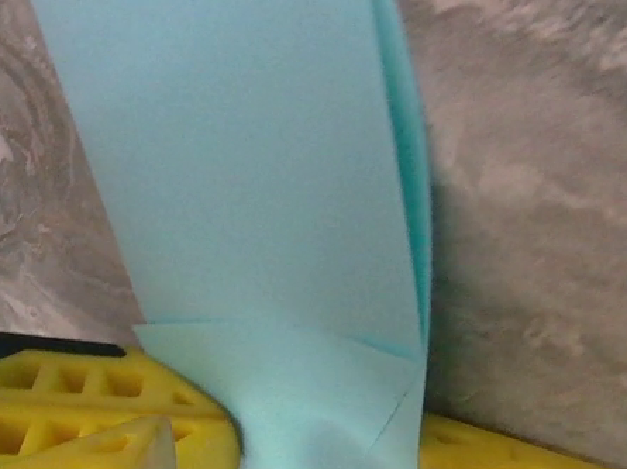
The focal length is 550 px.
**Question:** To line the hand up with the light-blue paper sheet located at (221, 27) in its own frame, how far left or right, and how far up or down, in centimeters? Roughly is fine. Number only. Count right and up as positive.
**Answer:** -1, 6

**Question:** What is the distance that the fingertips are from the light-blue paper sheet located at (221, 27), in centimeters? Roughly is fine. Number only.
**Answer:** 7

